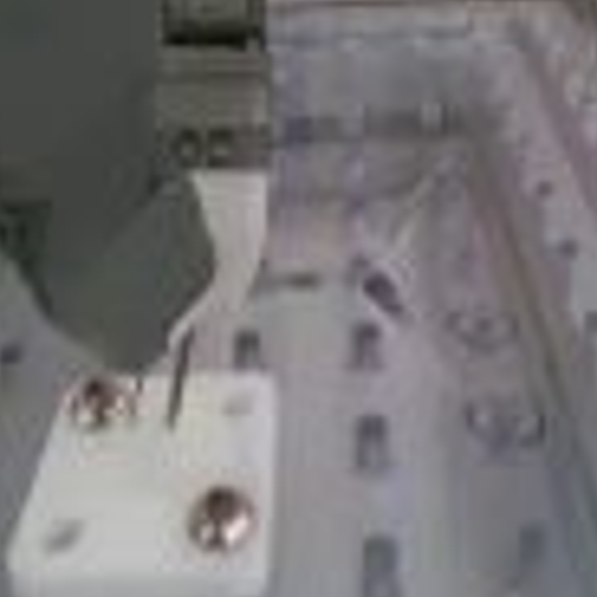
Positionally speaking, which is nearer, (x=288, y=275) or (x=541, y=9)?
(x=288, y=275)

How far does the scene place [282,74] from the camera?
304mm

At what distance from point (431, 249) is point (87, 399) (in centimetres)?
8.7

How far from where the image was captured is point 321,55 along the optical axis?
1.029 feet

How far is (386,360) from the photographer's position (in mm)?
183

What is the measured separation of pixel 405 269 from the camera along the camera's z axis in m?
0.208

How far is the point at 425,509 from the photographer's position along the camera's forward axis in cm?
15.4

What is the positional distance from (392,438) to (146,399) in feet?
0.148

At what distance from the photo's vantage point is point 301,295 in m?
0.203

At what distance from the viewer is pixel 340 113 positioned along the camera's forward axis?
27.6cm

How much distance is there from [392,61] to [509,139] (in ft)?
0.211

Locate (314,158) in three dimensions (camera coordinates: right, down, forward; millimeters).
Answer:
(5, -30, 254)

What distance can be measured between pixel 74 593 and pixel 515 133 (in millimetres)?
166

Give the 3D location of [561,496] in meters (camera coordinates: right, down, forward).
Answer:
(0.045, 0.025, 0.153)

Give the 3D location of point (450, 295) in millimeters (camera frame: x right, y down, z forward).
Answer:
(34, -1, 199)

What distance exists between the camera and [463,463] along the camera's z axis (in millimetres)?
161

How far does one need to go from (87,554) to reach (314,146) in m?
0.138

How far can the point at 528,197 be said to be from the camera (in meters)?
0.228
